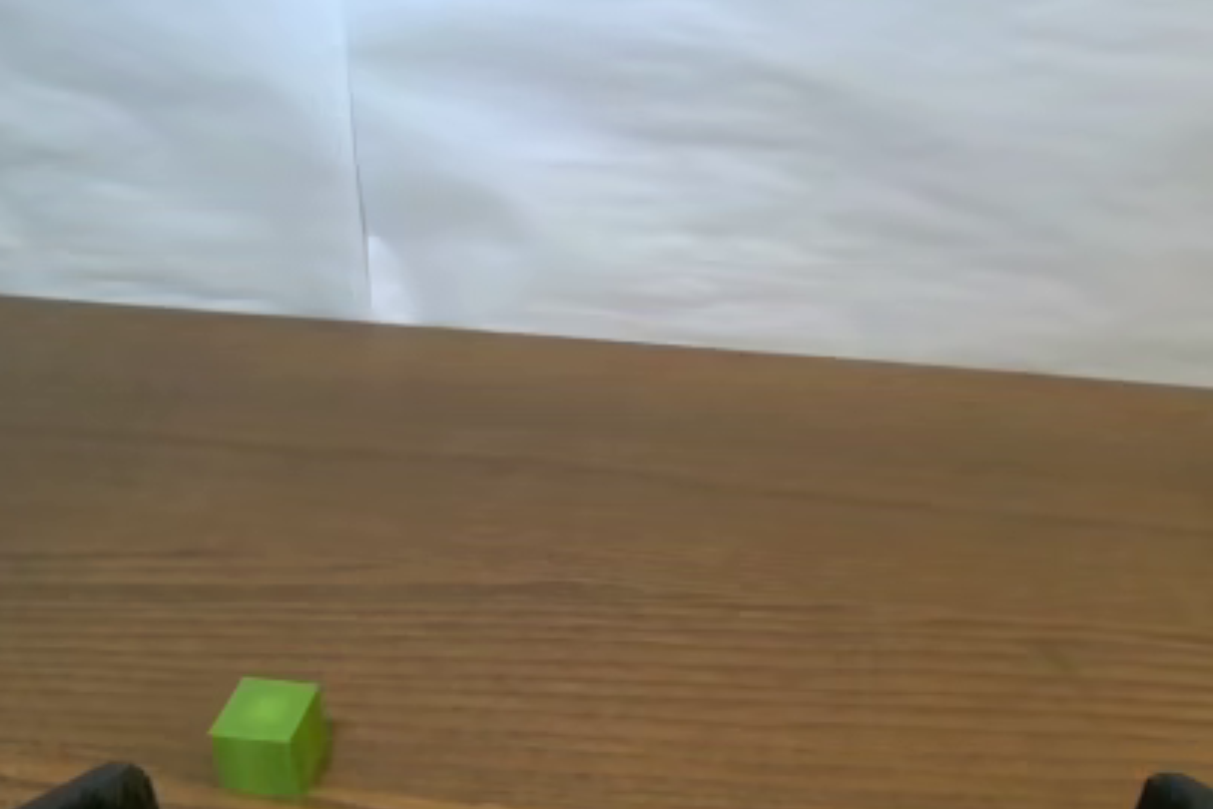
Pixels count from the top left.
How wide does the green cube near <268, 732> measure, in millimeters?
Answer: Maybe 35 mm.
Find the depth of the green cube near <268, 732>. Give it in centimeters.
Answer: The depth is 30.2 cm.
